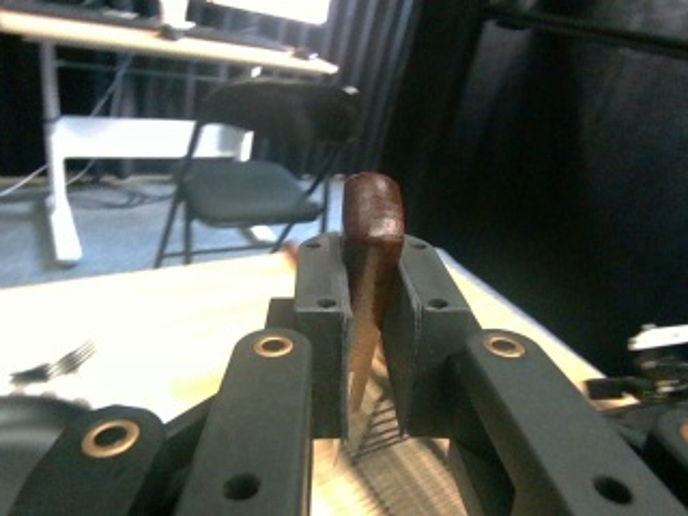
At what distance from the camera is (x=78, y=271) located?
1573 mm

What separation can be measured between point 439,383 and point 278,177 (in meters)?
1.457

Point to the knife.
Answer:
(373, 231)

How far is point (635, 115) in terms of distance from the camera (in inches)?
51.59

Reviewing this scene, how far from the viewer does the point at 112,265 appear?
1.650 meters

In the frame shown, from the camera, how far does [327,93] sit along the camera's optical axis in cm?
113.7

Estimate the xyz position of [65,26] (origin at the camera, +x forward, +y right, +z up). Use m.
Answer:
(1.365, -0.848, 0.704)

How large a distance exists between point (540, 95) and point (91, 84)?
5.705 feet

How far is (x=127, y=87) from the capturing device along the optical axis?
1951 mm

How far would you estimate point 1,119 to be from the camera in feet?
6.260

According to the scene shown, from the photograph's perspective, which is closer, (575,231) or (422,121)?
(575,231)

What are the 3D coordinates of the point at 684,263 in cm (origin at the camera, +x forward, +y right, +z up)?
(123.9, 87.2, -1.4)

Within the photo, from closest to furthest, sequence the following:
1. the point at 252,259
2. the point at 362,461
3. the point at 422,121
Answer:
the point at 362,461 < the point at 252,259 < the point at 422,121

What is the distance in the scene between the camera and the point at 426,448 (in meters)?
0.434

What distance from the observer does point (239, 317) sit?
547mm

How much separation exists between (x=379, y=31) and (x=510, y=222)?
4.243 feet

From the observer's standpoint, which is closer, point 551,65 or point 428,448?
point 428,448

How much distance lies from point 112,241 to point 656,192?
1.819m
